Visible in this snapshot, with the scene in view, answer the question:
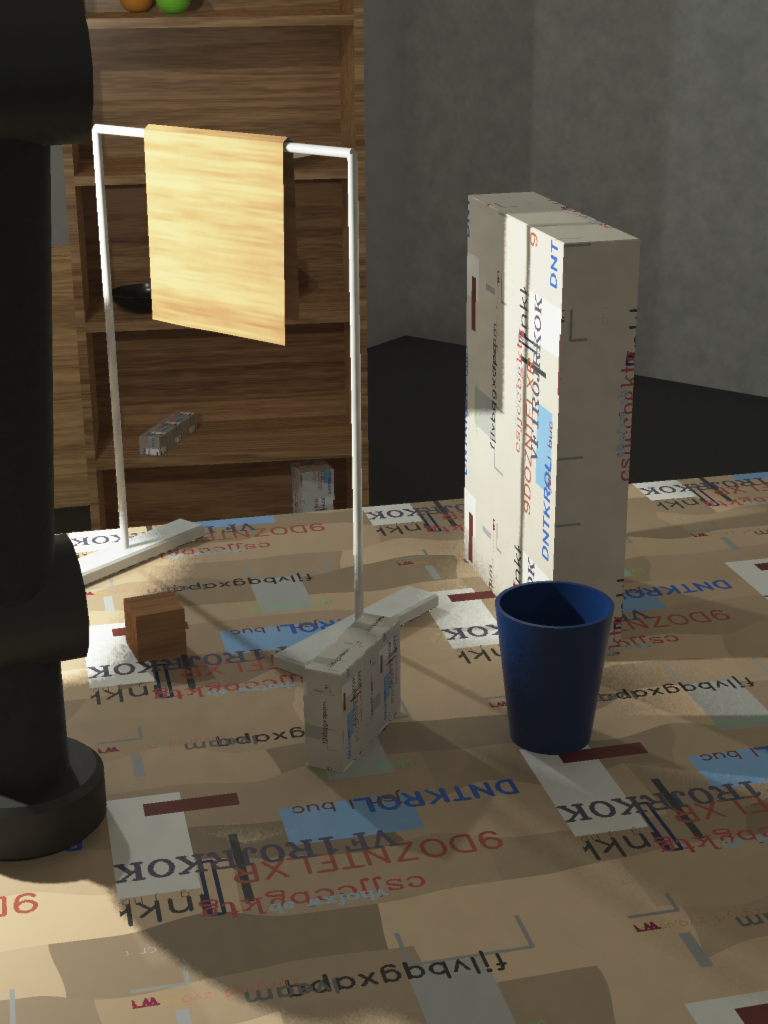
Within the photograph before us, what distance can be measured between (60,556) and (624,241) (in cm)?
42.9

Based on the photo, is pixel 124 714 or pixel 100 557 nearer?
pixel 124 714

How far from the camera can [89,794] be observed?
915mm

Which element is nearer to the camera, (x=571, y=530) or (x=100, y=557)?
(x=571, y=530)

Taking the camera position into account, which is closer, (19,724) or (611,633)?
(19,724)

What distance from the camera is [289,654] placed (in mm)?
1131

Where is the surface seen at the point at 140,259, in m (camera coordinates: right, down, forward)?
(-0.490, -0.508, 3.172)

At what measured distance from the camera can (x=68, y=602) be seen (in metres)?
0.874

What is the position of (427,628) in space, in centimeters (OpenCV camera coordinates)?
(3.3, 8.9, 120.0)

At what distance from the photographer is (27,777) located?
90.5 centimetres

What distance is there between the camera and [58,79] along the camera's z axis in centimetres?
68.6

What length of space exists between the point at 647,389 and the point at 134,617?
3583mm

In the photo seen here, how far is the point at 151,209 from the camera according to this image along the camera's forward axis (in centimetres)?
118.8

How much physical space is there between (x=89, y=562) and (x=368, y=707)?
0.374 metres

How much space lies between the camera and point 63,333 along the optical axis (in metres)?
3.521

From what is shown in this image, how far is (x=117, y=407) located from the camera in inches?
50.57

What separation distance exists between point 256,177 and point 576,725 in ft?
1.452
